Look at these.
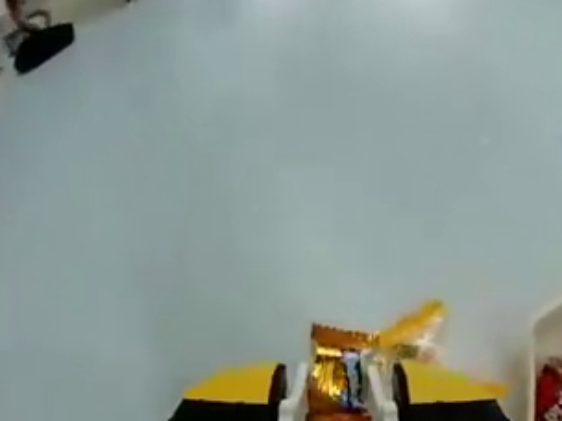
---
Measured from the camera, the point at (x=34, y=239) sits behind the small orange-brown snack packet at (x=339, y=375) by 14.8 centimeters.
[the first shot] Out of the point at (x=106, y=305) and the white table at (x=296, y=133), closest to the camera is the point at (x=106, y=305).
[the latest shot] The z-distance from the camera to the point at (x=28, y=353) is 21.7 centimeters.
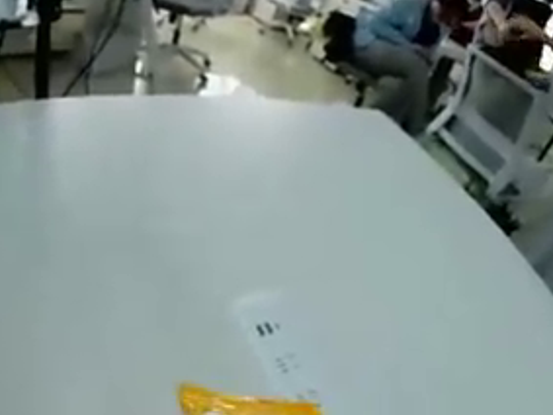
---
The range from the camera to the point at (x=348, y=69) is 235.2 centimeters.
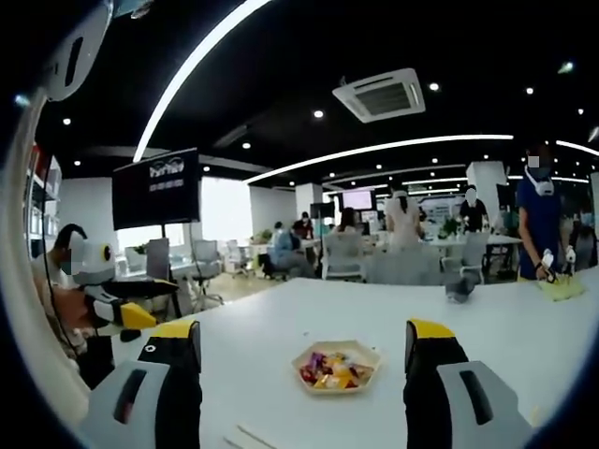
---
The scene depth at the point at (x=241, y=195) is 567.4 centimeters.
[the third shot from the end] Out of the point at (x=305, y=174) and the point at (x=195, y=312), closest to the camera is the point at (x=195, y=312).
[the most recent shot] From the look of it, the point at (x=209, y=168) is 455.7 centimeters from the camera.
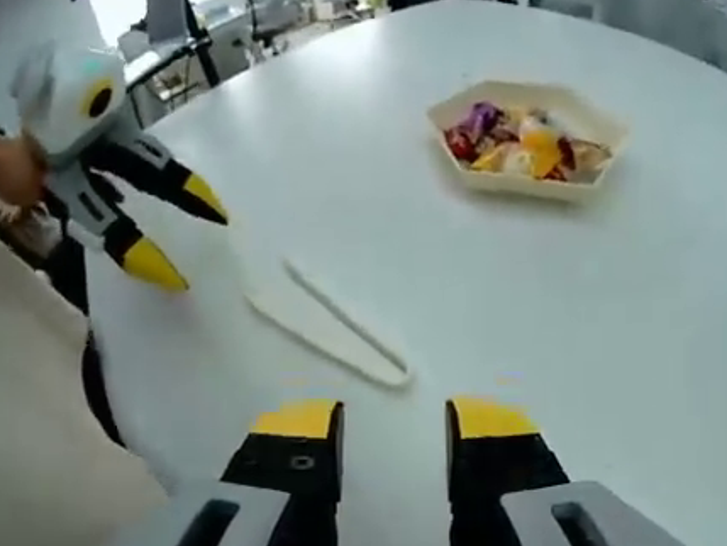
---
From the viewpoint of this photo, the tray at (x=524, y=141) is 28.2 centimeters away.
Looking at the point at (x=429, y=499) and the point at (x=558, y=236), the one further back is the point at (x=558, y=236).
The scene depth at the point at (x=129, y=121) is 21.9 centimeters.
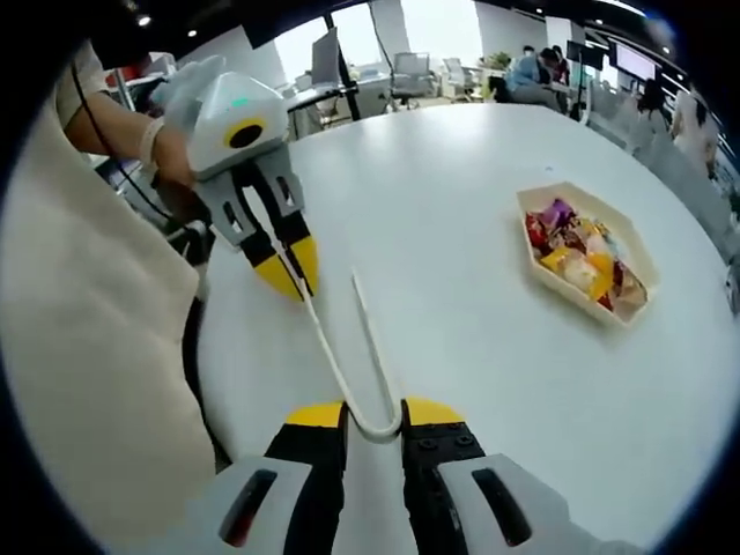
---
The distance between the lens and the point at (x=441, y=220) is 27.5 centimeters.
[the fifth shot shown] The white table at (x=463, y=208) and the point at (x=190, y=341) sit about 38.1 centimeters from each other.
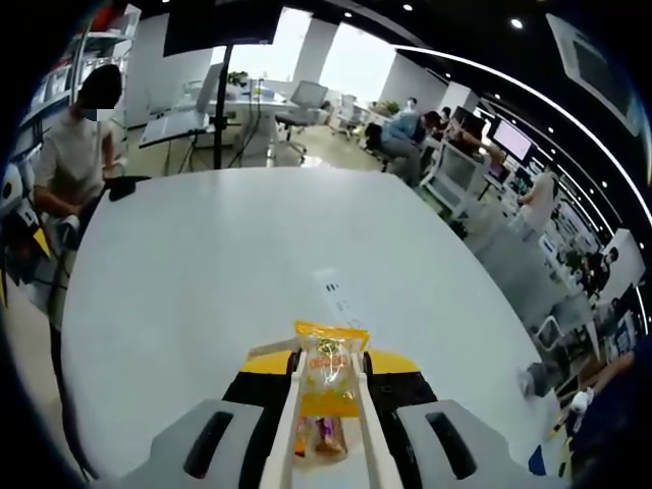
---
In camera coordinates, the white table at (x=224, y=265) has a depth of 37.1 centimeters.
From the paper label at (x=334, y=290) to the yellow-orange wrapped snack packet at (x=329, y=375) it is 29.5 centimeters.
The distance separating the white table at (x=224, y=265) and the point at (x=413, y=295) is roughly 39.9 centimeters.
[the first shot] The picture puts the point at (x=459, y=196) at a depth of 24.1 centimeters.
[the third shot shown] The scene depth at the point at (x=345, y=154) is 431.2 centimeters.
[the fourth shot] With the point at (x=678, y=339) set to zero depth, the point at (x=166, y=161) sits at 5.6 centimeters.
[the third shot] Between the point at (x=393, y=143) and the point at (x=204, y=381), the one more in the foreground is the point at (x=204, y=381).
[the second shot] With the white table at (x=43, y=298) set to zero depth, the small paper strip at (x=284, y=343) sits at 5.6 centimeters.
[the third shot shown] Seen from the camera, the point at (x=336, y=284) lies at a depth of 112.5 centimeters.
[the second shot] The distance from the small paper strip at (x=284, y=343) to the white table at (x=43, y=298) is 23.8 centimeters.
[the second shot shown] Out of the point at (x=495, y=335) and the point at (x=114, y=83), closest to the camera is the point at (x=495, y=335).
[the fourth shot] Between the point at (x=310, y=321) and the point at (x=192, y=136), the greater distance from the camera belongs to the point at (x=192, y=136).
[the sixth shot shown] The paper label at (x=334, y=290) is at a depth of 40.6 centimeters.
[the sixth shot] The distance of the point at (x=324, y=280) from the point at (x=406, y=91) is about 594.3 centimeters.
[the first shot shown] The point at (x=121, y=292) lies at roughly 23.7 centimeters from the camera.
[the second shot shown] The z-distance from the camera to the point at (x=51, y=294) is 34.3 centimeters.
